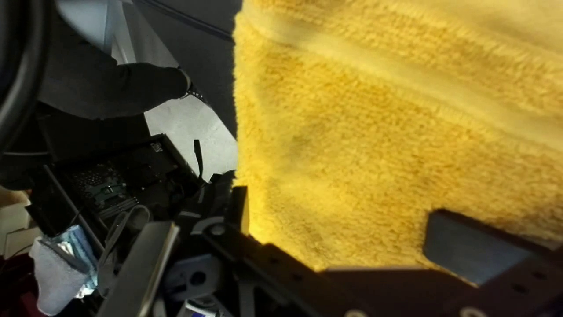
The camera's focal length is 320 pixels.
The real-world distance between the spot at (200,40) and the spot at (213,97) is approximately 5cm.
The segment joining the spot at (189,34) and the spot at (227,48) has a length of 5cm.
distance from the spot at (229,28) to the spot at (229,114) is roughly 7cm
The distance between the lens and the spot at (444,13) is 12cm.
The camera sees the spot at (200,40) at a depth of 27cm.
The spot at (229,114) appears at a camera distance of 27cm.
